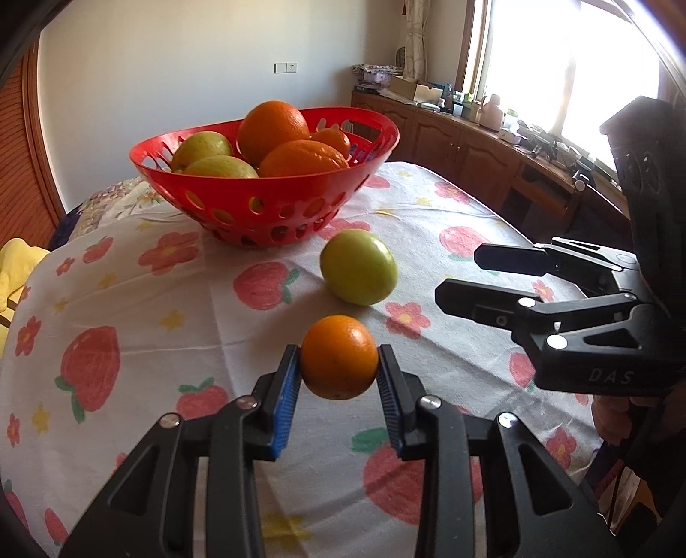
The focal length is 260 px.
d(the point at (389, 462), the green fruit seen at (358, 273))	4in
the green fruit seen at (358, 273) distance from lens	6in
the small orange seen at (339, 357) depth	4in
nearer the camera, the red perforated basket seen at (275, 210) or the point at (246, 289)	The red perforated basket seen at (275, 210)
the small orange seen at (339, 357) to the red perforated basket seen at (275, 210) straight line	4in
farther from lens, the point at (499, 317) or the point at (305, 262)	The point at (305, 262)
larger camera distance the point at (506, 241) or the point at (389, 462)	The point at (506, 241)
